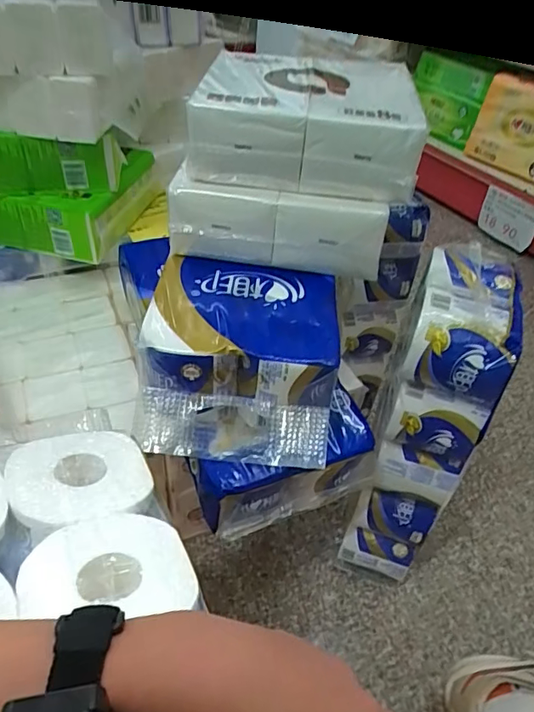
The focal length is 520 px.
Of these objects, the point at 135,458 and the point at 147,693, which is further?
the point at 135,458

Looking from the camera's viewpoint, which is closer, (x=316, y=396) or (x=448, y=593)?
(x=316, y=396)

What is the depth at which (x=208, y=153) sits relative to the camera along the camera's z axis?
572mm

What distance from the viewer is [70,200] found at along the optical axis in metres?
0.884

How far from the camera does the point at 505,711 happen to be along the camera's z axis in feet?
1.835

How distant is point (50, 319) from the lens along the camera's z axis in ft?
2.789

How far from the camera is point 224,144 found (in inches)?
22.17

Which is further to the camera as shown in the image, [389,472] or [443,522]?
[443,522]

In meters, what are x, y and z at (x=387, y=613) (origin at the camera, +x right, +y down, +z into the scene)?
(0.188, 0.402, 0.804)

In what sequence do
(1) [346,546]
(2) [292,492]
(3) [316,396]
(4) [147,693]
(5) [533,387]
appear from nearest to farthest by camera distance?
(4) [147,693], (3) [316,396], (2) [292,492], (1) [346,546], (5) [533,387]

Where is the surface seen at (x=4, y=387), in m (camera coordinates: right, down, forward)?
(-0.370, 0.044, 0.727)

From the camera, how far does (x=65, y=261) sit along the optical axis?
913mm

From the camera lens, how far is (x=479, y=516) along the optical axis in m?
0.955

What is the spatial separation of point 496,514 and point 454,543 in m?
0.122

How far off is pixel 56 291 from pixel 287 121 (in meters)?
0.548

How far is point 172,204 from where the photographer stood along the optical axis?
23.29 inches

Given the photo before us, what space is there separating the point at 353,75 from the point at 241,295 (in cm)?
33.6

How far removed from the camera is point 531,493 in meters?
1.016

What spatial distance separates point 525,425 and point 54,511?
109.1 centimetres

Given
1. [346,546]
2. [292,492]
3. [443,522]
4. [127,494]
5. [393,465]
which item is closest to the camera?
[127,494]

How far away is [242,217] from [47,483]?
365 mm

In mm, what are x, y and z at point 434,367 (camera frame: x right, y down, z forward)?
(183, 13, 563)

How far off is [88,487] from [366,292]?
605 mm
